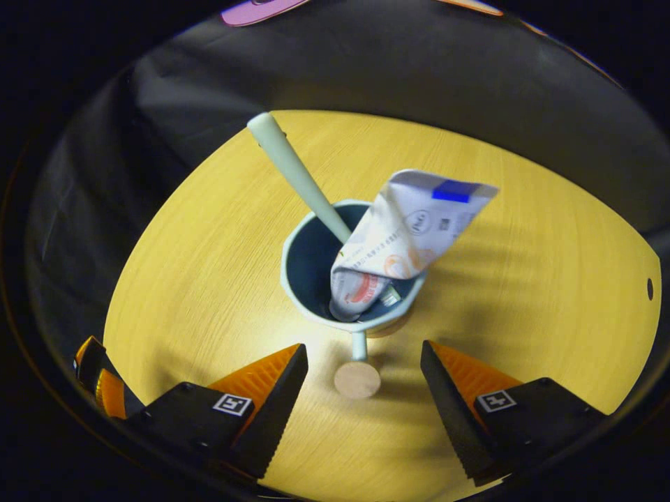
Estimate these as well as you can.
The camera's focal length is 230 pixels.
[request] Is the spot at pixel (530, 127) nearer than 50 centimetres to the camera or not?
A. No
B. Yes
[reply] B
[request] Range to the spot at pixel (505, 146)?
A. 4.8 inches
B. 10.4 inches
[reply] B
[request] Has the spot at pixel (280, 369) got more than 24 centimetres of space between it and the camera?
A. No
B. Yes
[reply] A
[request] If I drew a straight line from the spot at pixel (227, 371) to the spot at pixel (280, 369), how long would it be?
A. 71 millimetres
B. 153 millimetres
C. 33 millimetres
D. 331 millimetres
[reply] B
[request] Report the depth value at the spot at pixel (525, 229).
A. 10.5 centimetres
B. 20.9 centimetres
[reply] B
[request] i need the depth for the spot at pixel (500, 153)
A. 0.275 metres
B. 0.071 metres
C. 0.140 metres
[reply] A
